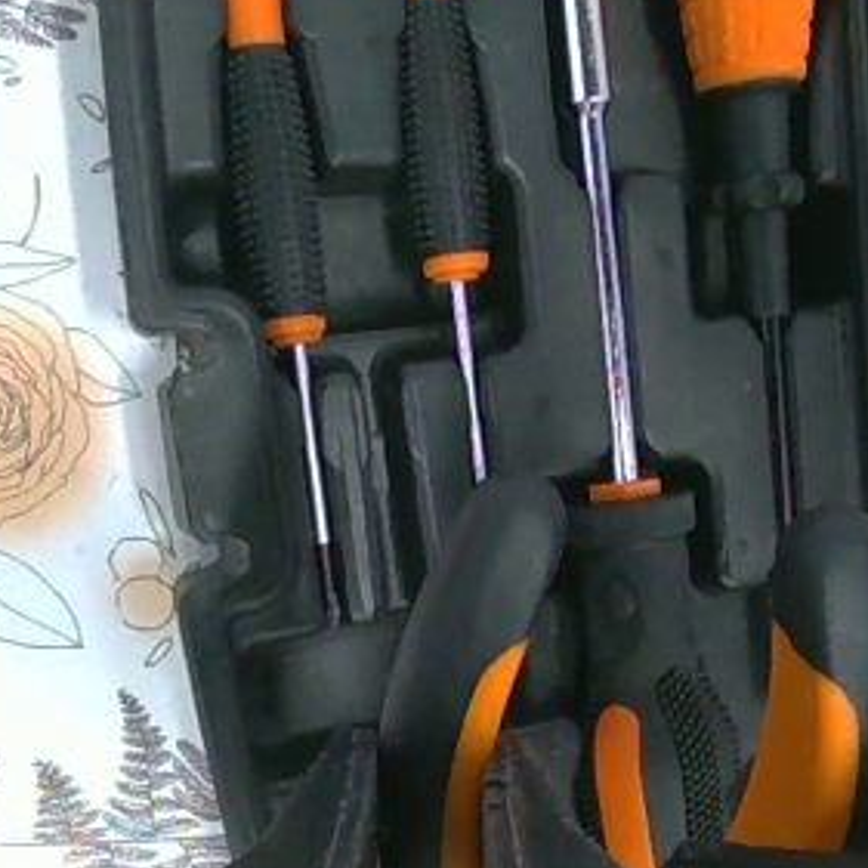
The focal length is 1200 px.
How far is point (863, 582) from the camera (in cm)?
13.1
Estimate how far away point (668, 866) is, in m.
0.141
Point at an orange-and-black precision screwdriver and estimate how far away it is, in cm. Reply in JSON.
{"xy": [270, 149], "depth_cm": 18.9}
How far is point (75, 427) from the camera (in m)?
0.210
